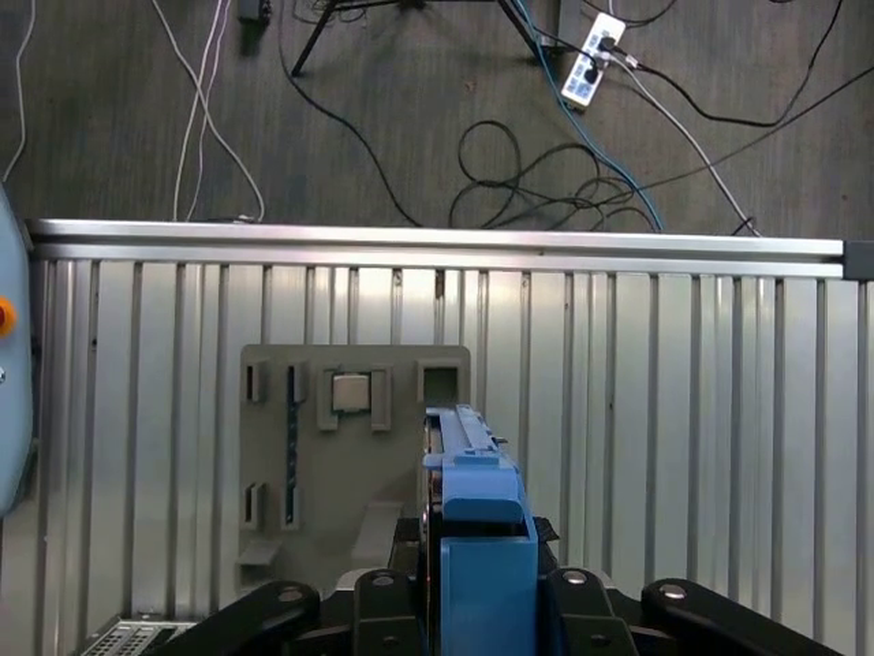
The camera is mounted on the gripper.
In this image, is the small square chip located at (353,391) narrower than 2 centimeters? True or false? False.
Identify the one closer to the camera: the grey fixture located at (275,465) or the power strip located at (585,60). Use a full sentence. Between the grey fixture located at (275,465) and the power strip located at (585,60), the lens is nearest to the grey fixture.
